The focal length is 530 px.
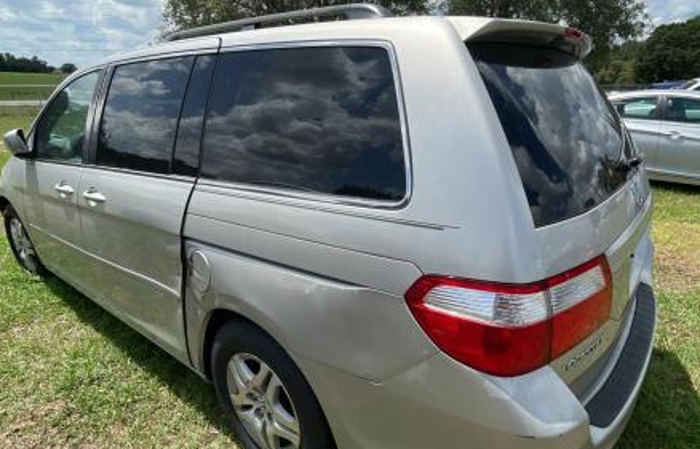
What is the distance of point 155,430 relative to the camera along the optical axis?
2.72 metres

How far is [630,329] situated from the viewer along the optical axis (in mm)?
2238

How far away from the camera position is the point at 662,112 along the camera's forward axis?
7438 mm

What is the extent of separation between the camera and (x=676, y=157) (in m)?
7.23

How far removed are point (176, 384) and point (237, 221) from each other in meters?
1.47

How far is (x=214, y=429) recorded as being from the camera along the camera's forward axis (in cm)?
269

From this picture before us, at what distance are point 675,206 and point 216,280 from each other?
6360 mm

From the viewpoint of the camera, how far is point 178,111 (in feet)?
8.44

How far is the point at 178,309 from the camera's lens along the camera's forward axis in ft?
8.19

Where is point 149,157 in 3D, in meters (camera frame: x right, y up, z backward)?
(-0.98, 0.33, -2.67)

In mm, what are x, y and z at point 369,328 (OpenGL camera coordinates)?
(64, -324, -1653)

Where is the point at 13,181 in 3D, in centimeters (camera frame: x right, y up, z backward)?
(-256, 33, -422)

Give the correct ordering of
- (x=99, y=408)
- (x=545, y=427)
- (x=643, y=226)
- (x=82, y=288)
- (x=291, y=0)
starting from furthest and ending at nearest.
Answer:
(x=291, y=0), (x=82, y=288), (x=99, y=408), (x=643, y=226), (x=545, y=427)

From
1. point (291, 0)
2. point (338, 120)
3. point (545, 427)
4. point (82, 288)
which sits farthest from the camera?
point (291, 0)

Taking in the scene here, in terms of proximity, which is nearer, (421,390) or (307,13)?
(421,390)

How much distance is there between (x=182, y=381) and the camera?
3105mm

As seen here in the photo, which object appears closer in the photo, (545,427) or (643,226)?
(545,427)

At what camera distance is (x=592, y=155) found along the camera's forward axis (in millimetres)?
1960

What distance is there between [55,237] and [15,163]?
0.98 metres

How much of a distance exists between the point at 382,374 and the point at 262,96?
1205mm

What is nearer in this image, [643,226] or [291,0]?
[643,226]

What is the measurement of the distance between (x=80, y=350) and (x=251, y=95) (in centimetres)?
226

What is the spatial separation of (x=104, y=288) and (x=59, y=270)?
3.01ft
